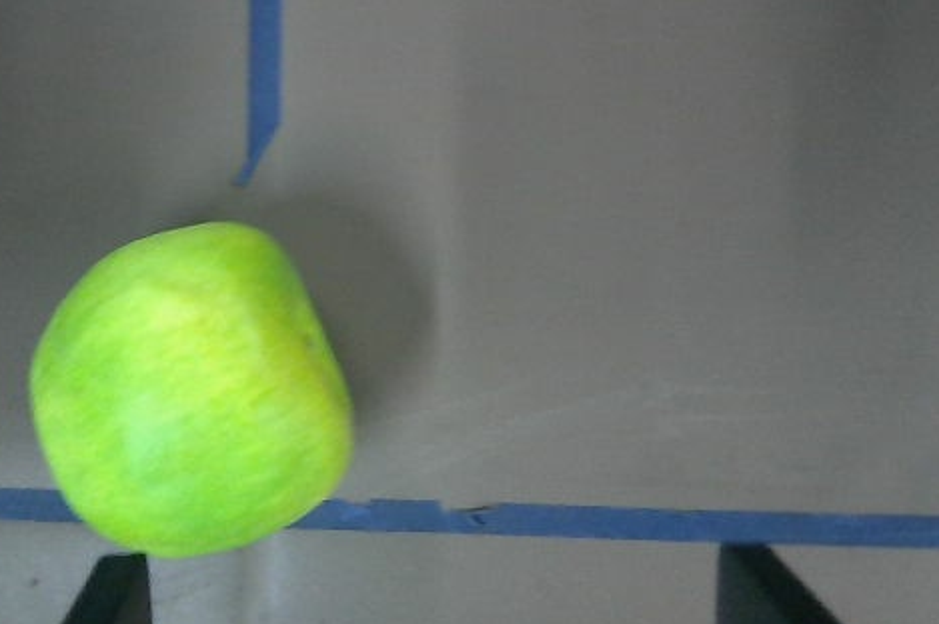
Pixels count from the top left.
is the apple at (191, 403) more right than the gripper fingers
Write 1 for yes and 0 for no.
0
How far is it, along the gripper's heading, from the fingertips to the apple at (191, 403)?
6.6 cm.
